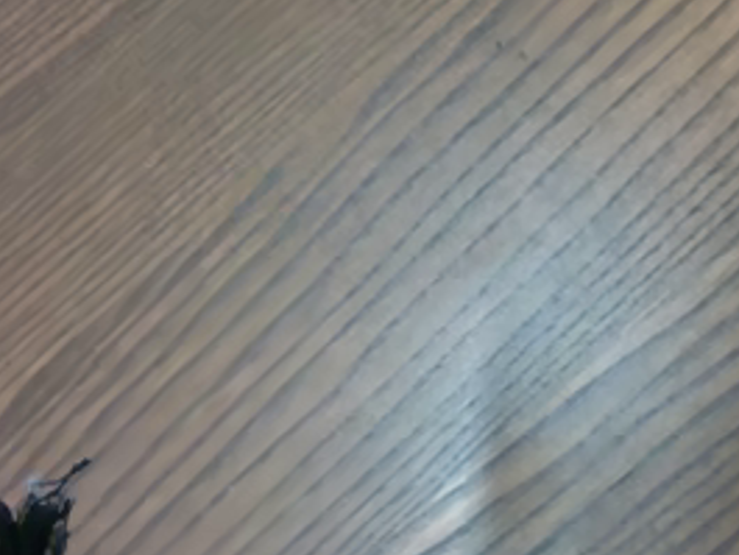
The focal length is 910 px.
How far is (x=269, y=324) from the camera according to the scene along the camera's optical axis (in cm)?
30.7

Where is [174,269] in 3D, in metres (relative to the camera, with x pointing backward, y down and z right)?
(-0.320, -0.003, -0.065)

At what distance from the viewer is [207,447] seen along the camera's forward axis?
30.7 cm

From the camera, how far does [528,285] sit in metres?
0.282

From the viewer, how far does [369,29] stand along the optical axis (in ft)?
1.020

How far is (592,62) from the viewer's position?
286mm

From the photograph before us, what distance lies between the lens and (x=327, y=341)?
30.0cm

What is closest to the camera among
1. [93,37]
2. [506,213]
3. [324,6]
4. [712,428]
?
[712,428]

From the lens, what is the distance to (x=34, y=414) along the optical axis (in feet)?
1.076

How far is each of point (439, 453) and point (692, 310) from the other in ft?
0.294

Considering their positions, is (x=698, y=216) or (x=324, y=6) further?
(x=324, y=6)

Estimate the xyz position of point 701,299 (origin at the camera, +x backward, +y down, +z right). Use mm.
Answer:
(-266, 7, 101)

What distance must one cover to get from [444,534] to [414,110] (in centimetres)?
13.6

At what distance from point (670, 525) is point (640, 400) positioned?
0.037 metres

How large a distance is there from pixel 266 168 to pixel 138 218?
0.161 ft

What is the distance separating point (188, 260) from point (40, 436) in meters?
0.077

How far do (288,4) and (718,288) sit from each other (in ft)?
0.581

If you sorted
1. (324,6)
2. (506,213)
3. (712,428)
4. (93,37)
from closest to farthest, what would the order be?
(712,428), (506,213), (324,6), (93,37)

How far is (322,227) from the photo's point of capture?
30.6 cm

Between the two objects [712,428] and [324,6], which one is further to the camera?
[324,6]

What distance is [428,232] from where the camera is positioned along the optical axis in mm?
295

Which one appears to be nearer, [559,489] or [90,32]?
[559,489]

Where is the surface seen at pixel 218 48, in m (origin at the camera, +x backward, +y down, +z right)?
(-0.327, -0.082, -0.052)
